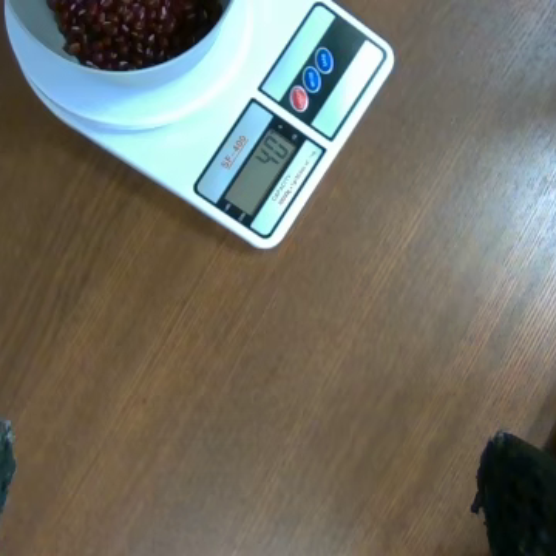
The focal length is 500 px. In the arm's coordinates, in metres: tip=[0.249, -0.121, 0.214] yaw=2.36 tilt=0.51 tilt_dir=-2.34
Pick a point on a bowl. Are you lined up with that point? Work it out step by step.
Bowl: pixel (59, 64)
Where the gripper would land: (255, 352)
Offset right in the picture ≈ -0.104 m
Offset up in the picture ≈ 0.155 m
Picture right, in the arm's axes = (cos(yaw), sin(yaw)) = (cos(2.36), sin(2.36)) = (-0.710, 0.704)
Picture up, in the arm's axes = (-sin(yaw), cos(yaw)) = (-0.704, -0.710)
Move = offset right × picture right + offset up × picture up = -0.104 × (-0.710, 0.704) + 0.155 × (-0.704, -0.710) = (-0.035, -0.183) m
Target = tip + move = (0.249, -0.121) + (-0.035, -0.183) = (0.214, -0.304) m
Length of the move = √((-0.035)² + (-0.183)²) = 0.186 m
Lined up (within 0.02 m)? 0.186 ≥ 0.02, so no
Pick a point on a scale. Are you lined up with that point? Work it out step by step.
Scale: pixel (233, 132)
Where the gripper would land: (255, 352)
Offset right in the picture ≈ -0.014 m
Offset up in the picture ≈ 0.135 m
Picture right, in the arm's axes = (cos(yaw), sin(yaw)) = (cos(2.36), sin(2.36)) = (-0.710, 0.704)
Picture up, in the arm's axes = (-sin(yaw), cos(yaw)) = (-0.704, -0.710)
Move = offset right × picture right + offset up × picture up = -0.014 × (-0.710, 0.704) + 0.135 × (-0.704, -0.710) = (-0.085, -0.106) m
Target = tip + move = (0.249, -0.121) + (-0.085, -0.106) = (0.164, -0.227) m
Length of the move = √((-0.085)² + (-0.106)²) = 0.136 m
Lined up (within 0.02 m)? 0.136 ≥ 0.02, so no
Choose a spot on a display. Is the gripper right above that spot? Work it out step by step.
Display: pixel (275, 149)
Where the gripper would land: (255, 352)
Offset right in the picture ≈ 0.011 m
Offset up in the picture ≈ 0.125 m
Picture right, in the arm's axes = (cos(yaw), sin(yaw)) = (cos(2.36), sin(2.36)) = (-0.710, 0.704)
Picture up, in the arm's axes = (-sin(yaw), cos(yaw)) = (-0.704, -0.710)
Move = offset right × picture right + offset up × picture up = 0.011 × (-0.710, 0.704) + 0.125 × (-0.704, -0.710) = (-0.096, -0.081) m
Target = tip + move = (0.249, -0.121) + (-0.096, -0.081) = (0.153, -0.202) m
Length of the move = √((-0.096)² + (-0.081)²) = 0.126 m
Lined up (within 0.02 m)? 0.126 ≥ 0.02, so no
